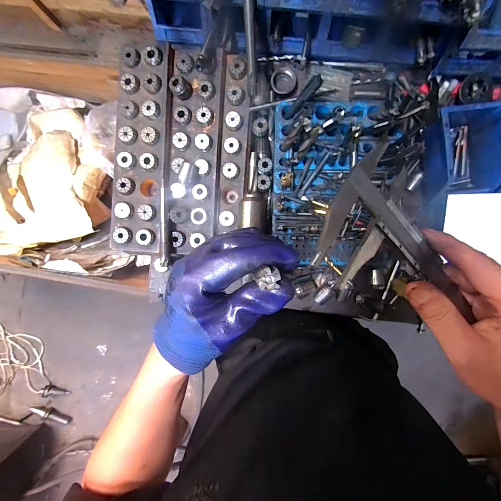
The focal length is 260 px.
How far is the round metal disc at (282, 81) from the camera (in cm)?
49.8
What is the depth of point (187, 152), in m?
0.451
